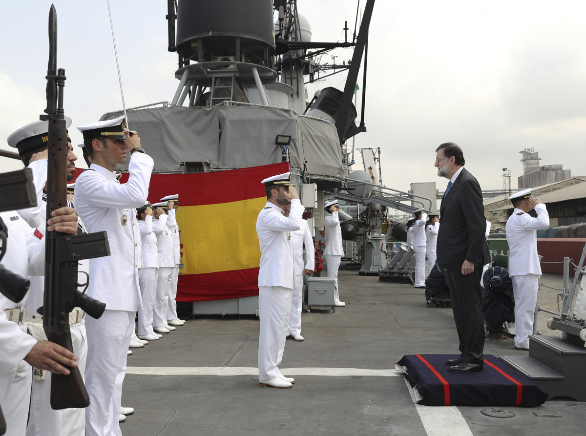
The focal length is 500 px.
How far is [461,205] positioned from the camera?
480 cm

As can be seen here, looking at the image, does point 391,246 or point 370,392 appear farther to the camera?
point 391,246

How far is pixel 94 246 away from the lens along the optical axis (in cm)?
216

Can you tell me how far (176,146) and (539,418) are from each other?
8188mm

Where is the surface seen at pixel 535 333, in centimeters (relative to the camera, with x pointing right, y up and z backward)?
(295, -140, -607)

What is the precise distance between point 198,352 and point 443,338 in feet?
11.6

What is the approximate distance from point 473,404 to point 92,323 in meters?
3.13

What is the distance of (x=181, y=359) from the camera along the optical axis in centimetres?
614

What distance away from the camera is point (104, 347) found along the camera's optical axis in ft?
9.94

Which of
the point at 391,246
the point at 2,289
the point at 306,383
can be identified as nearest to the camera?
the point at 2,289

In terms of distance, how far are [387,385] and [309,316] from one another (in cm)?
485

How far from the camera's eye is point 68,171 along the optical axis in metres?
2.53

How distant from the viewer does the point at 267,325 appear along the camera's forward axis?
508 centimetres

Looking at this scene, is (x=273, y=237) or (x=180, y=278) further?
(x=180, y=278)

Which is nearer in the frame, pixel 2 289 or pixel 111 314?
pixel 2 289

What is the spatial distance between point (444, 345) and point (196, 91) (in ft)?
29.5

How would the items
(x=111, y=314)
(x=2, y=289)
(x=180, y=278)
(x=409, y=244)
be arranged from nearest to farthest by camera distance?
(x=2, y=289) → (x=111, y=314) → (x=180, y=278) → (x=409, y=244)

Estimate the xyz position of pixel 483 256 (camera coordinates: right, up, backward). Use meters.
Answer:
(1.87, -0.38, -4.90)

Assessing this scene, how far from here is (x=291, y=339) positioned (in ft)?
24.6

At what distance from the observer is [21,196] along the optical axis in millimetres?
1649

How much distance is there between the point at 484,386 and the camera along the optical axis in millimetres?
4238

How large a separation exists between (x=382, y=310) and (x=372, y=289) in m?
4.10

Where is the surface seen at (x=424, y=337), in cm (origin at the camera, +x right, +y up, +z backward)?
(194, -177, -741)
